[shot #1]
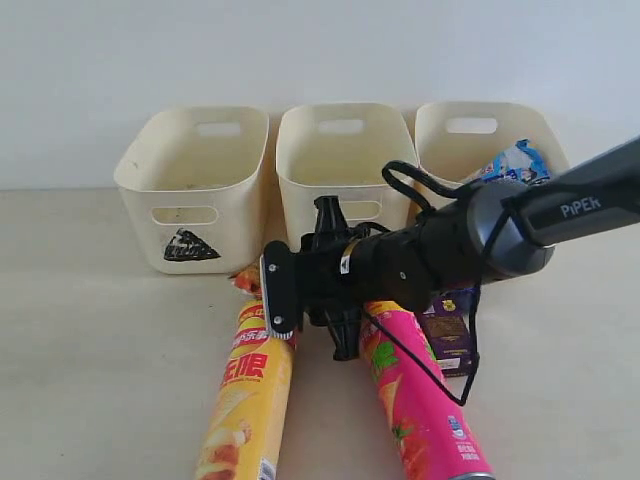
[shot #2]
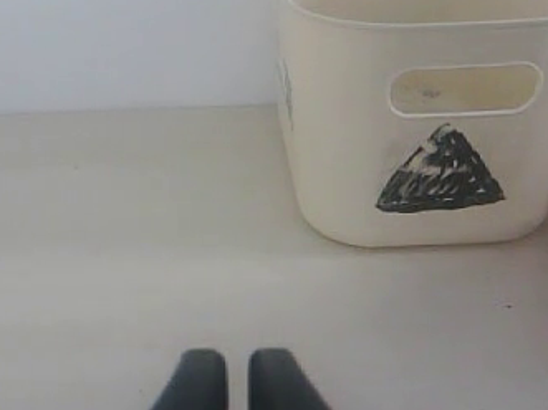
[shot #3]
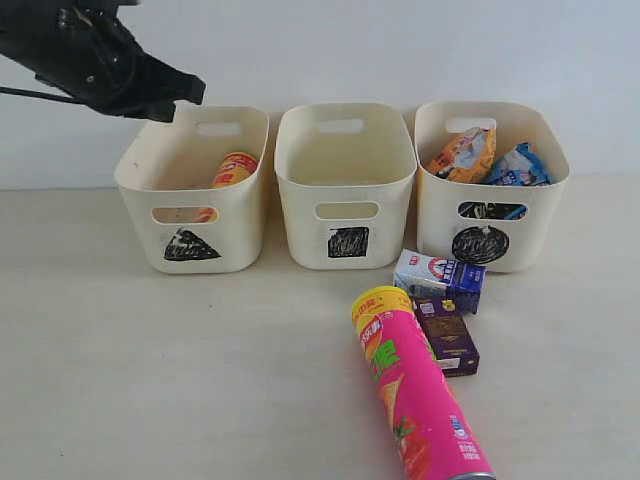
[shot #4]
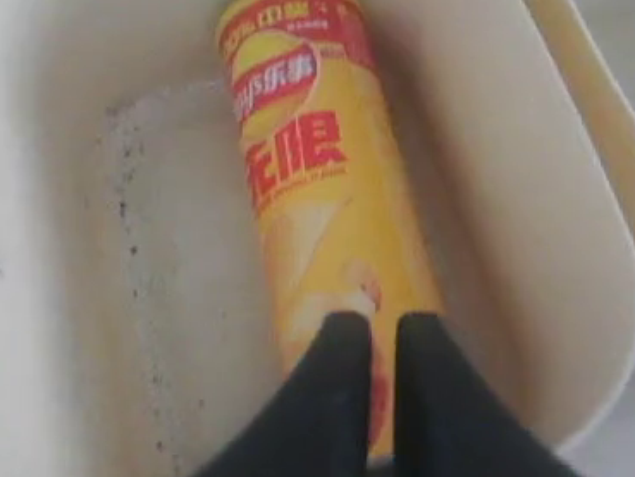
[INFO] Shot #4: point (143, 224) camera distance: 40.6 cm.
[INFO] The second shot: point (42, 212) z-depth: 54.2 cm.
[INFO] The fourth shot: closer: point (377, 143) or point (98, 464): Point (98, 464).
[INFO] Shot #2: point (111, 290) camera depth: 46.7 cm.
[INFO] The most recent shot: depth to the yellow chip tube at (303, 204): 33.1 cm.
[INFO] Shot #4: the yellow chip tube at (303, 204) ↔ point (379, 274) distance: 4.3 cm.
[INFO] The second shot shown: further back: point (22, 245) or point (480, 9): Point (480, 9).
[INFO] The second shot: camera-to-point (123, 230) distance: 52.3 cm.
